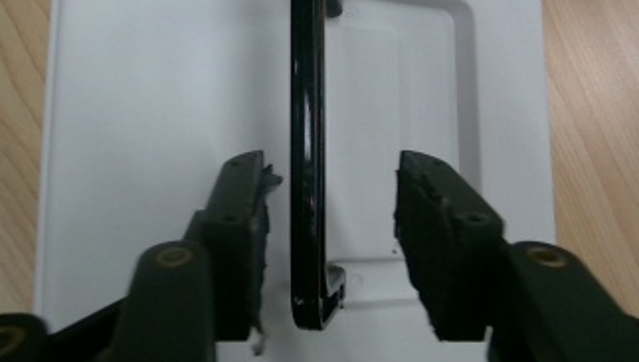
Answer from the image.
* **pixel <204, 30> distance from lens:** 13.3 cm
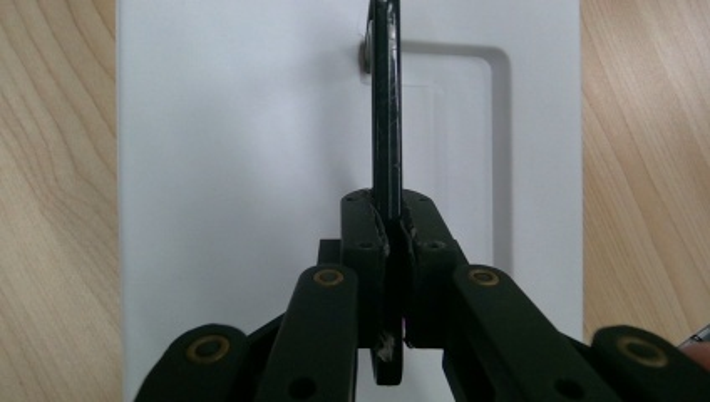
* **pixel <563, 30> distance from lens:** 17.0 cm
